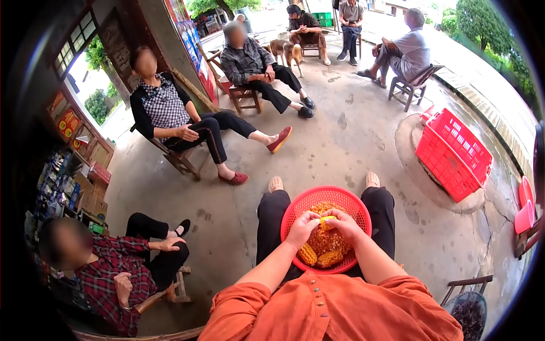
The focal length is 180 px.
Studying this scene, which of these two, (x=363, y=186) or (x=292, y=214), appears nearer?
(x=292, y=214)

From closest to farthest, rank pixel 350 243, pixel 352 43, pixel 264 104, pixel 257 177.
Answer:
pixel 350 243, pixel 257 177, pixel 264 104, pixel 352 43

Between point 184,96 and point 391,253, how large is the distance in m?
1.472

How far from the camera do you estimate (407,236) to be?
2.932 feet

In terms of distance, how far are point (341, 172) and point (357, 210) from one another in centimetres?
61.9

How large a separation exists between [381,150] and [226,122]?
120.8 cm

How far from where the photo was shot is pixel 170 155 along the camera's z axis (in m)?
1.174

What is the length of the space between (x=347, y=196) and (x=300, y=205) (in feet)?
0.577

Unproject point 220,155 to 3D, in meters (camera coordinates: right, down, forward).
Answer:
(-0.405, -0.066, 1.101)

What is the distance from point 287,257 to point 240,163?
1003 millimetres

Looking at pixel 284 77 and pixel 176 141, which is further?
pixel 284 77

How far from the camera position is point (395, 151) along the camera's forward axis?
3.978 feet

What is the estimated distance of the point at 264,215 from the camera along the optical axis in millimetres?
584

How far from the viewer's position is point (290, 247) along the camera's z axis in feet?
1.501

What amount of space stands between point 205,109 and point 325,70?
1.731 metres

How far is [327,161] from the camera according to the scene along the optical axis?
4.057 ft

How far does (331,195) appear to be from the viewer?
2.083 feet

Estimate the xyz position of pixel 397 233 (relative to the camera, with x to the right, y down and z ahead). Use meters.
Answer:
(0.776, 0.458, 0.926)

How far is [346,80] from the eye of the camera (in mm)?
1946

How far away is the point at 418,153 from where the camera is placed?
1065 millimetres

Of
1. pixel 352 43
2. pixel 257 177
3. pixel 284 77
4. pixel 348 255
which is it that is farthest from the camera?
pixel 352 43

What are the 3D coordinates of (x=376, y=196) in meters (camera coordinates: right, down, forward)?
(0.347, 0.114, 0.573)

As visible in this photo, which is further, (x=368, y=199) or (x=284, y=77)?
(x=284, y=77)
